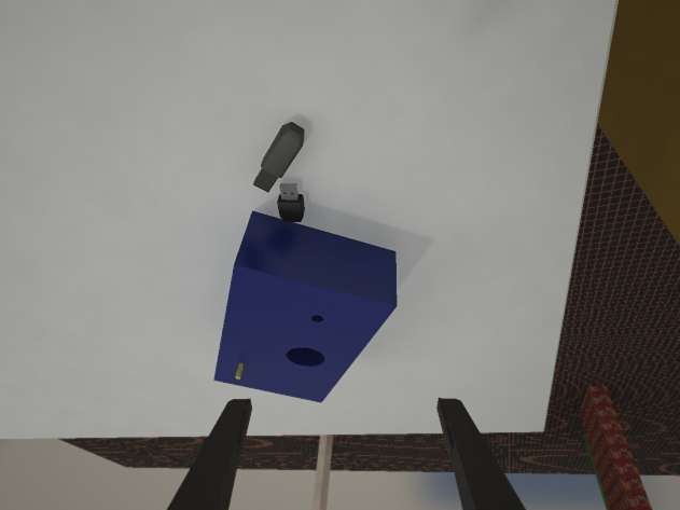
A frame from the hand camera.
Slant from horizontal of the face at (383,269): 90 deg
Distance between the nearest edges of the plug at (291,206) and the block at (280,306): 0.7 cm
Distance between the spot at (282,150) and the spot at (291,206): 4.9 cm
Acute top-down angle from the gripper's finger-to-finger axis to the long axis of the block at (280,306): 72 deg
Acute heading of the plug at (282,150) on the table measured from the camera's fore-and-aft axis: 28 deg
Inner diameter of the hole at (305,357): 3.6 cm
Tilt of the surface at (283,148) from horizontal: 0 deg
